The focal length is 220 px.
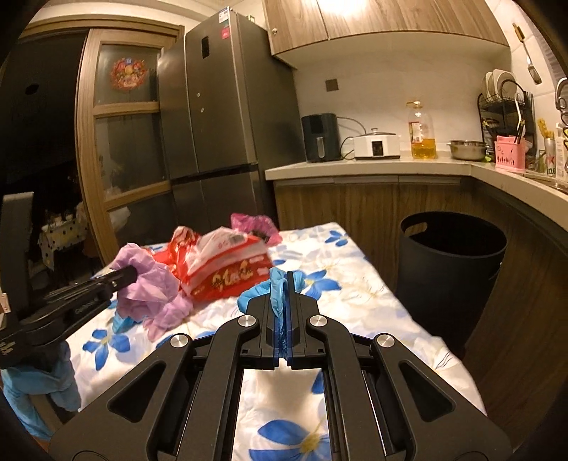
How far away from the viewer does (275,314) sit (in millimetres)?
92

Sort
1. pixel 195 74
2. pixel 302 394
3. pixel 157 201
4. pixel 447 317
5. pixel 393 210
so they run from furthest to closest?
pixel 157 201
pixel 195 74
pixel 393 210
pixel 447 317
pixel 302 394

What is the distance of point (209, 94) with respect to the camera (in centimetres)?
92.9

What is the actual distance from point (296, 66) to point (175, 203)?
4.277 ft

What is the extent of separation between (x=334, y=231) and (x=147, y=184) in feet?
4.348

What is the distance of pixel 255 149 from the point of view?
3.308 feet

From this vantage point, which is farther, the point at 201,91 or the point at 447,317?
the point at 201,91

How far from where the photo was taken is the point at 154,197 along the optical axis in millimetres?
1320

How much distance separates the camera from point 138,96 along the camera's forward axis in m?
1.073

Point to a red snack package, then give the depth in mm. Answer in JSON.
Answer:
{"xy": [227, 273], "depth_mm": 334}

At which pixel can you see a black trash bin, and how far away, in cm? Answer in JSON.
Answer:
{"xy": [451, 255], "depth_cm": 22.4}

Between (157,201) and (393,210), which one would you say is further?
(157,201)

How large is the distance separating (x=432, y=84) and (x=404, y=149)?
21.07 inches

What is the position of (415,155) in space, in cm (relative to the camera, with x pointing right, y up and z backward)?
(75.7, 39.7, -99.8)

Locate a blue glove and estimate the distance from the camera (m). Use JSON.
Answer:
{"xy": [275, 298], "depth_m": 0.103}

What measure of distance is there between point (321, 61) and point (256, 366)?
1.653m

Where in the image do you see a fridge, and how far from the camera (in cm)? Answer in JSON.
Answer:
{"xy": [220, 124], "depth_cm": 96.5}

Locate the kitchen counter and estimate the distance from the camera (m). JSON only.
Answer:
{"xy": [391, 165], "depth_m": 0.788}

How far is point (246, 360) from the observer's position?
2.66 inches

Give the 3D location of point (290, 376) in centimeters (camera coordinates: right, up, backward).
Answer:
(1.0, -16.6, -19.5)

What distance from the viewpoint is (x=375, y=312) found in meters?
0.269

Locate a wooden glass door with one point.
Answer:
(121, 142)

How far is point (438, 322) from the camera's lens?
0.260 meters
